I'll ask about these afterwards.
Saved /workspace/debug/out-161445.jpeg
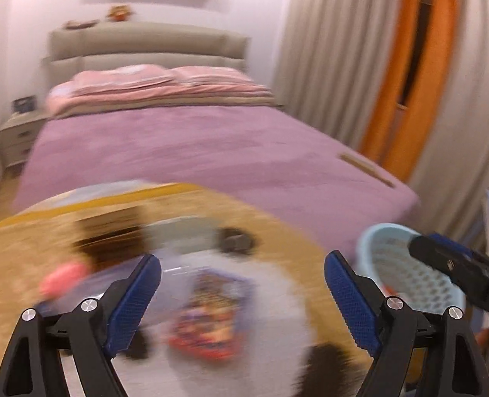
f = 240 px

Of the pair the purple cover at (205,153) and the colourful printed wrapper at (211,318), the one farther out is the purple cover.
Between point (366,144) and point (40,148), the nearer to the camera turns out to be point (40,148).
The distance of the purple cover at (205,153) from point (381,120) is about 5.0 ft.
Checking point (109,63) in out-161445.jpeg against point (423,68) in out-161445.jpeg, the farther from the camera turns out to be point (109,63) in out-161445.jpeg.
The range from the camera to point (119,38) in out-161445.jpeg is 4.6 ft.
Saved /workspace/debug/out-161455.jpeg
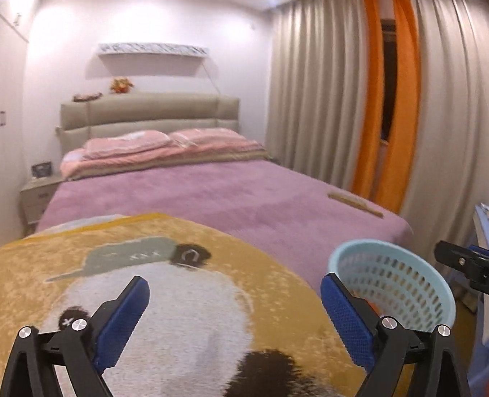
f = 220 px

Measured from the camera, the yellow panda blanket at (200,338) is 0.6 ft away.
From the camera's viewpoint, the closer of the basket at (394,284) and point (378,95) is the basket at (394,284).
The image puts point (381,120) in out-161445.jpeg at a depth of 5.4 ft.
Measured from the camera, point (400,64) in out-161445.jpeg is 4.4 ft away.
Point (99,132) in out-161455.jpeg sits 5.4 ft from the camera.
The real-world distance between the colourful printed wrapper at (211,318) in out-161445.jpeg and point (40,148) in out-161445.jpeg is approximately 3.6 ft.
